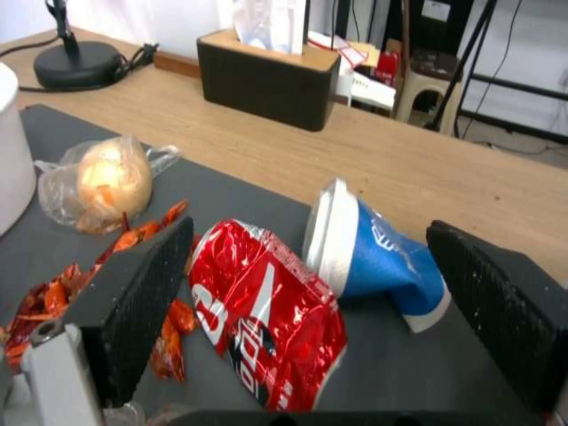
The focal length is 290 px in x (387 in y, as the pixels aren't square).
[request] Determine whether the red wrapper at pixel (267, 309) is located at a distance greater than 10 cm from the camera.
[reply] yes
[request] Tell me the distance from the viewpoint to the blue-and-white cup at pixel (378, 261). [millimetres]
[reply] 214 mm
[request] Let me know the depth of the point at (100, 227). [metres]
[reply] 0.311 m
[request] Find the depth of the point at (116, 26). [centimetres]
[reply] 68.4 cm
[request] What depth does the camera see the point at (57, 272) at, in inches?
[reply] 11.1 in
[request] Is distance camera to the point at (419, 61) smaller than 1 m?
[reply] no
